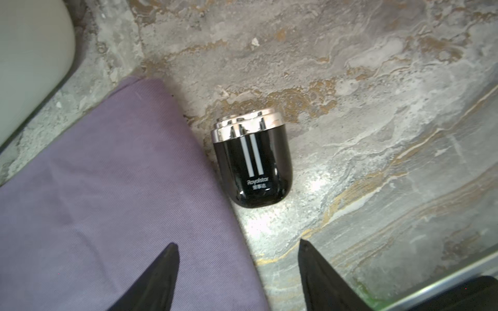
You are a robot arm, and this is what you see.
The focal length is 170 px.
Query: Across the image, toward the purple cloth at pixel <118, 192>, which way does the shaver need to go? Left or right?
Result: left
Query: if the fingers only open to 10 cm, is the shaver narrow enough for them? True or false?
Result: true
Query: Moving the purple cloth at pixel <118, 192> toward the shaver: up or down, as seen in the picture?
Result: up
